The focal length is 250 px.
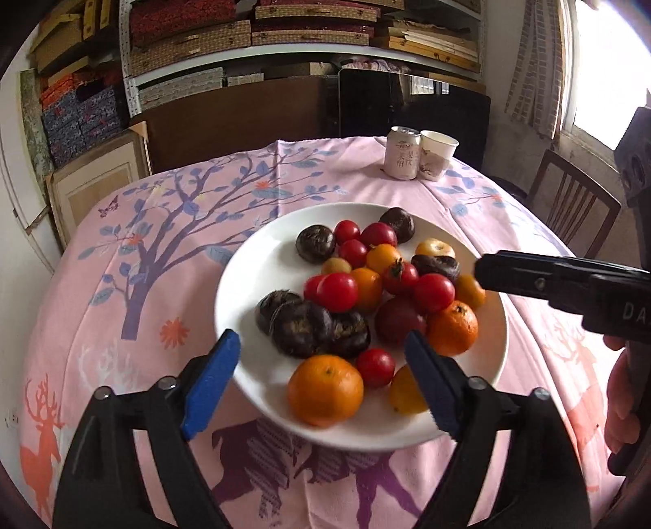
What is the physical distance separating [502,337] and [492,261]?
0.354 feet

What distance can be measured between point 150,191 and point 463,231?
1.845ft

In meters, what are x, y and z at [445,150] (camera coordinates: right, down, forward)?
(0.219, -0.207, 0.370)

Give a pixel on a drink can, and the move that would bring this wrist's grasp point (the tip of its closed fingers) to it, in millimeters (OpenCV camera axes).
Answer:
[402,153], offset (138, -232, 253)

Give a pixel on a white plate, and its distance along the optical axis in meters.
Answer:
[261,261], 0.238 meters

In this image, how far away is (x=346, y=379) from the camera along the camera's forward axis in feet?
0.446

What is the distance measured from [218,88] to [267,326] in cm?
113.2

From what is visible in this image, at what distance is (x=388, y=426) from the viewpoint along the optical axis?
0.138 m

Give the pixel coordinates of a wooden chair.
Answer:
(578, 204)

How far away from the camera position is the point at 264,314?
0.616 ft

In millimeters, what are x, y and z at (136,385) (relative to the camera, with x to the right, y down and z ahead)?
(-167, 106, 160)

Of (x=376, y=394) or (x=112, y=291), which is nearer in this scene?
(x=376, y=394)

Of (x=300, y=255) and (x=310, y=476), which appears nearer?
(x=310, y=476)

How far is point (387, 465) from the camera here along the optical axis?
0.131m

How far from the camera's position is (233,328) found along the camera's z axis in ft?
0.590

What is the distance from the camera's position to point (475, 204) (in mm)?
359

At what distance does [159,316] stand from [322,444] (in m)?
0.199

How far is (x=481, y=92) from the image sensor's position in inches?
39.76

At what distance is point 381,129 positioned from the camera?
1.020 m

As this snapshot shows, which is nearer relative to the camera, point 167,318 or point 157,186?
point 167,318

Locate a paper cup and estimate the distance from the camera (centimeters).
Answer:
(436, 155), 38.2 centimeters
